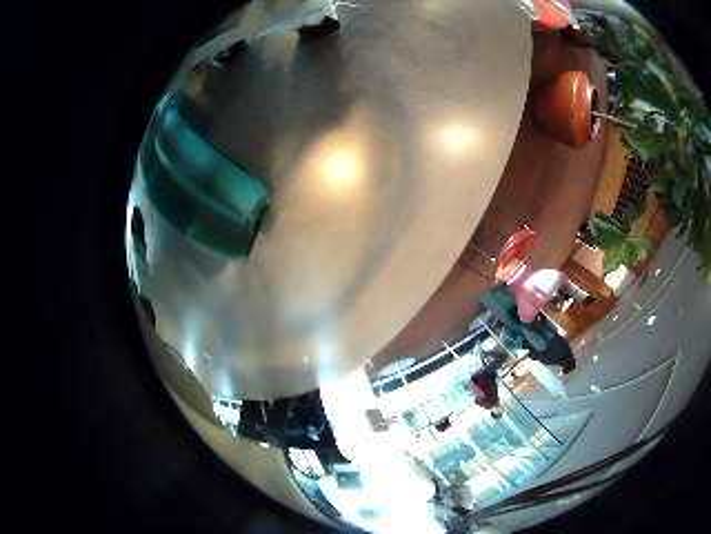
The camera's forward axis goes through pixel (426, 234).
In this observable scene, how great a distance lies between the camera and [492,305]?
6.925ft

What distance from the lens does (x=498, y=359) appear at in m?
2.167

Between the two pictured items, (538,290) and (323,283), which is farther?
(538,290)

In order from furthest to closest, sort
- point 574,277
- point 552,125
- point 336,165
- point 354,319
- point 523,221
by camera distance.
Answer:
point 574,277 → point 523,221 → point 552,125 → point 354,319 → point 336,165

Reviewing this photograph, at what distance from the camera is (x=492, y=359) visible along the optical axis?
2.213m

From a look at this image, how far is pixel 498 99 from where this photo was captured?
83 mm

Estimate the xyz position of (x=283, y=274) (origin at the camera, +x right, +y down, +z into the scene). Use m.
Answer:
(-0.079, 0.022, 0.072)

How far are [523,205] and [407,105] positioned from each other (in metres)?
1.836

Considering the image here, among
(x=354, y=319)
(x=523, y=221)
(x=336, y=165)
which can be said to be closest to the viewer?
(x=336, y=165)

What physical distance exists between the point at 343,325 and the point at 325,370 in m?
0.093

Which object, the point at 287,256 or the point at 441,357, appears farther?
the point at 441,357

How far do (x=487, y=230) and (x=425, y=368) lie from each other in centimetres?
285.3

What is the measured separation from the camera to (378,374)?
2.164 m

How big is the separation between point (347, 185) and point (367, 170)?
0.039ft

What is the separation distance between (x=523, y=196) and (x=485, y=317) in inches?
92.52

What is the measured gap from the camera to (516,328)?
1773 mm

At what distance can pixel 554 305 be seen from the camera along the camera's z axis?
509.5 centimetres

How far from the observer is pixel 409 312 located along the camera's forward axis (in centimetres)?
14.7

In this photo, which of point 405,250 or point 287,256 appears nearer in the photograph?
point 287,256

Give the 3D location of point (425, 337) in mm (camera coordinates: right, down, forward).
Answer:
(-24, 1387, 2056)

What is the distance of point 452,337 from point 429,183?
3091mm

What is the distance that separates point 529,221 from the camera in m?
1.821

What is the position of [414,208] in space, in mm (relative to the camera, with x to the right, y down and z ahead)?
(-7, -16, 95)
